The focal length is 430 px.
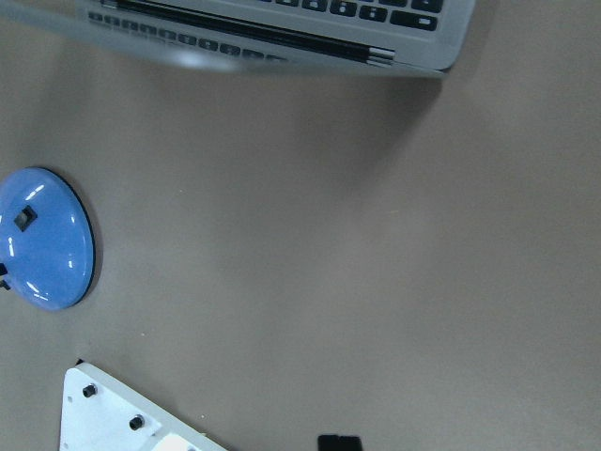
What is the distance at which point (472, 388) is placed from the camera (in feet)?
0.874

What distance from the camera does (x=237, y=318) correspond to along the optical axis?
0.337 meters

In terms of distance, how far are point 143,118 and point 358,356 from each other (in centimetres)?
24.5

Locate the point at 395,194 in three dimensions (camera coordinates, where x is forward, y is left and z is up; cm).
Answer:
(26.7, -5.8, 1.8)

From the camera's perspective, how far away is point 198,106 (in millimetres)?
320

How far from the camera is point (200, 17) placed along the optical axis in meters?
0.296

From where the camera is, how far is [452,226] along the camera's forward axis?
0.839 feet

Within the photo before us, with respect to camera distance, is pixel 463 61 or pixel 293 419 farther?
pixel 293 419

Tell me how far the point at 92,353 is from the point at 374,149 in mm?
337

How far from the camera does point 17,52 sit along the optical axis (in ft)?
1.306

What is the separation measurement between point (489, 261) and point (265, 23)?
20.0 centimetres

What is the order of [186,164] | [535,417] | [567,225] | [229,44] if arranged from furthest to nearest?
[186,164]
[229,44]
[535,417]
[567,225]

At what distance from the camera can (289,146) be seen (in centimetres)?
29.3

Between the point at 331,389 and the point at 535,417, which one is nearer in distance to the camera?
the point at 535,417

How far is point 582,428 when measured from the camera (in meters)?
0.243

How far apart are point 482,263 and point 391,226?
57 mm

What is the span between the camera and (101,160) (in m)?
0.373

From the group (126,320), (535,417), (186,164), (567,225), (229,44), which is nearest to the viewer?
(567,225)

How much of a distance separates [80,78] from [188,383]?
0.905ft

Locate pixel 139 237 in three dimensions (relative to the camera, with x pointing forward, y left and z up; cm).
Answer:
(36.9, 13.8, -1.1)

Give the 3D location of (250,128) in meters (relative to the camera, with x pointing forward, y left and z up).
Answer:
(0.304, 0.036, 0.067)

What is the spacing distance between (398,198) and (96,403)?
1.111ft

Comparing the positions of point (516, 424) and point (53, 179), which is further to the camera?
point (53, 179)
